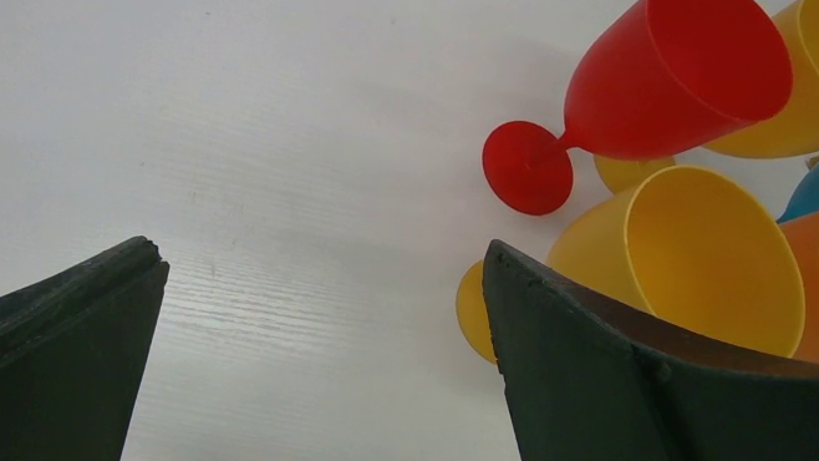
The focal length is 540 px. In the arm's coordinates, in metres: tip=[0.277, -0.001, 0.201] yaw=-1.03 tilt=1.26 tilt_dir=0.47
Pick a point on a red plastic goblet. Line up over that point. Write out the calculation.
Red plastic goblet: at (727, 69)
Spot straight below the gripper: (265, 324)
Error right in the image ≈ 0.227 m
Error up in the image ≈ 0.122 m
Image right, in the arm's axes = (cos(yaw), sin(yaw)) = (cos(-1.03), sin(-1.03)) = (0.515, -0.857)
Image up, in the arm's axes = (-sin(yaw), cos(yaw)) = (0.857, 0.515)
Move = error right * image right + error up * image up = 0.227 * (0.515, -0.857) + 0.122 * (0.857, 0.515) = (0.221, -0.132) m
Goal = tip + move = (0.277, -0.001) + (0.221, -0.132) = (0.498, -0.133) m
Length of the move = sqrt(0.221^2 + (-0.132)^2) = 0.257 m
Lined up before the move (within 0.02 m)? 0.257 >= 0.02, so no
